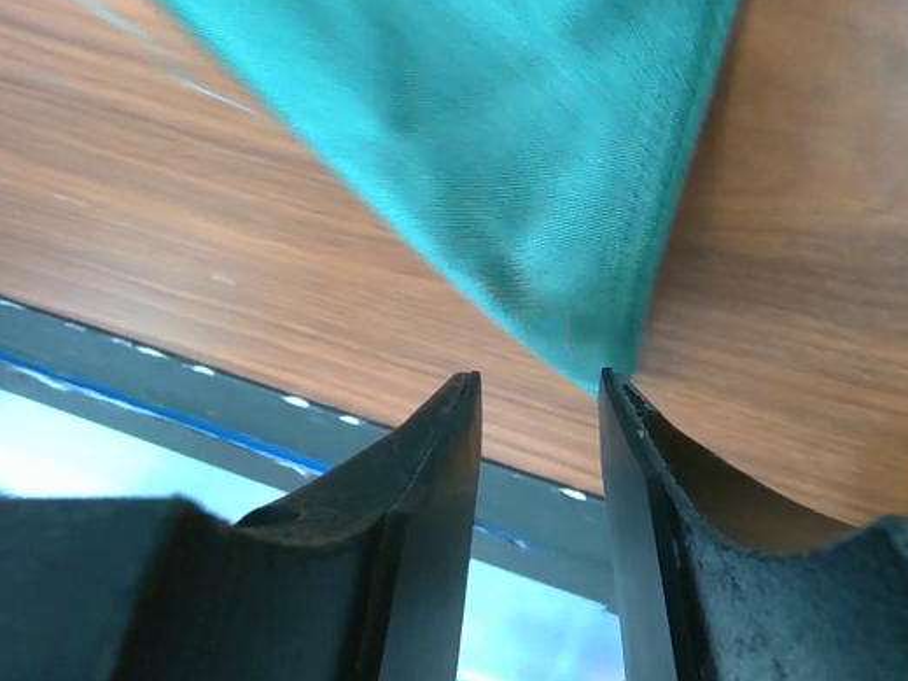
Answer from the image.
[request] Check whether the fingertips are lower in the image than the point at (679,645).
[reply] no
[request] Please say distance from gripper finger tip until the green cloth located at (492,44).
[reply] 72 millimeters
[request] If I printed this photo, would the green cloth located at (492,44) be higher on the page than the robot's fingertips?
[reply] yes
